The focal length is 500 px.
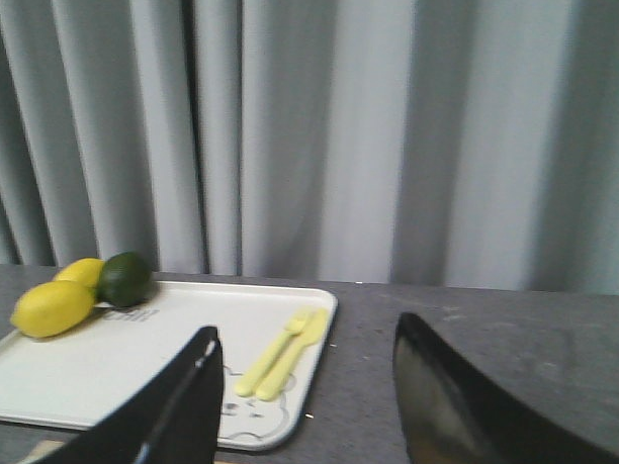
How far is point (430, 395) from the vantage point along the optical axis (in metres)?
0.087

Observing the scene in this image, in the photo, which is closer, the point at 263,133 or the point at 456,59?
the point at 456,59

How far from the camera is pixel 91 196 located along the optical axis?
2.440ft

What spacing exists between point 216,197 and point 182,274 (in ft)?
0.443

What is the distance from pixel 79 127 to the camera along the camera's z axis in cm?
69.3

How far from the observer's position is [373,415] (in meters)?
0.462

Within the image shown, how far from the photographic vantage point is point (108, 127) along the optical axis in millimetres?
703

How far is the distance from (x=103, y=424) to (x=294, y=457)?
15.03 inches

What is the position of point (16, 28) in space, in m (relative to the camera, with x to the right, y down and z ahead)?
(-0.387, -0.269, 0.652)

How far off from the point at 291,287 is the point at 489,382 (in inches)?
24.04

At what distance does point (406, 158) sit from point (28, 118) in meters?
0.533

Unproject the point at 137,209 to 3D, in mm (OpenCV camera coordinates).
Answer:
(-268, -35, 772)

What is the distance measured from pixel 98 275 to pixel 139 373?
178 mm

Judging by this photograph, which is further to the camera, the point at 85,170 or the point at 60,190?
the point at 60,190

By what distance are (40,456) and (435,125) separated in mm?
534

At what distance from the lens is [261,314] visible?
2.047 ft

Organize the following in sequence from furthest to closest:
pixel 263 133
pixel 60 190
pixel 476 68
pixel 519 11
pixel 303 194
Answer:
1. pixel 60 190
2. pixel 303 194
3. pixel 263 133
4. pixel 476 68
5. pixel 519 11

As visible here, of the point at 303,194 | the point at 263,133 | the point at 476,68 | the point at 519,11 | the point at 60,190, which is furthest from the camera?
the point at 60,190

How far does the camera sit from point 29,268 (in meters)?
0.777

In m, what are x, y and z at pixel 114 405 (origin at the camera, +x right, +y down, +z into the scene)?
(-0.188, 0.168, 0.485)

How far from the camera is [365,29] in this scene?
58.8 cm

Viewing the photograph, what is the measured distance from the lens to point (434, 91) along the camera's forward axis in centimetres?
60.8

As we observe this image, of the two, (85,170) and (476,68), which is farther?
(85,170)
